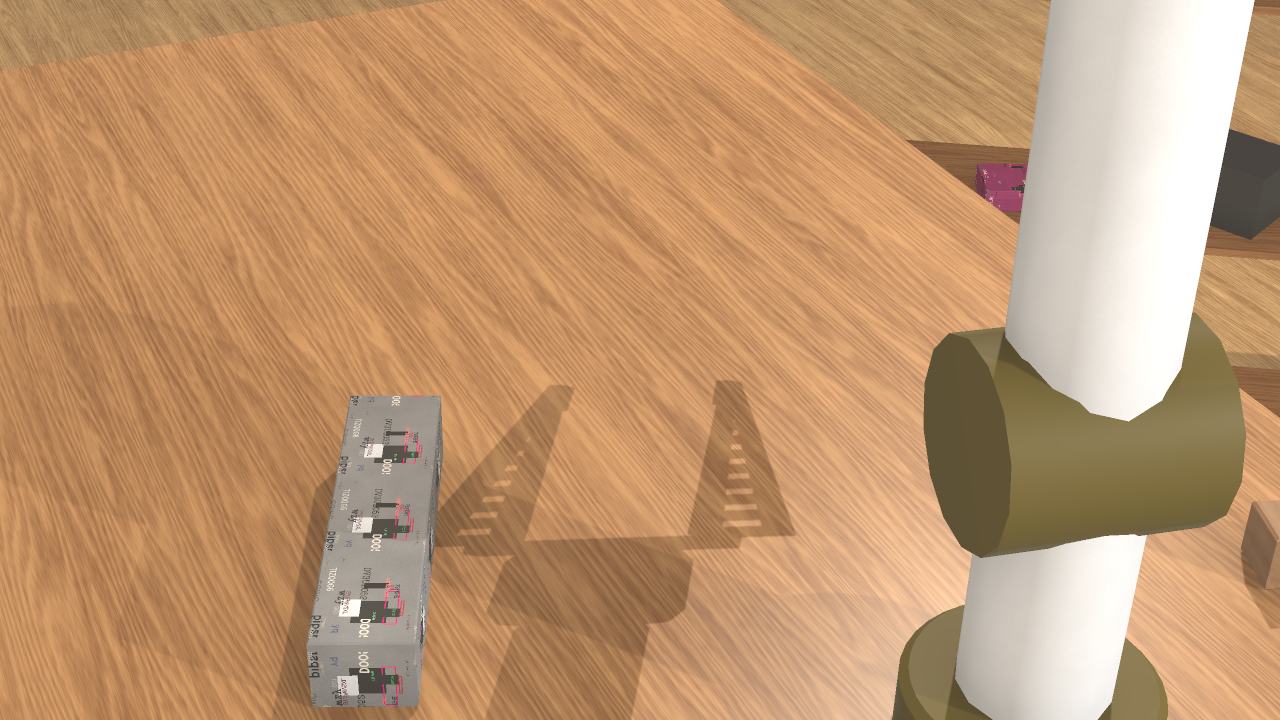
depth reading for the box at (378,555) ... 849 mm.
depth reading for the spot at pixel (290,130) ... 1297 mm.
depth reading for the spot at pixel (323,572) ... 839 mm.
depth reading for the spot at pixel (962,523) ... 726 mm.
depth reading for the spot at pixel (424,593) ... 853 mm.
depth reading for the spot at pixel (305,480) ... 958 mm.
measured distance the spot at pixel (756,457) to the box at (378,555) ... 227 mm.
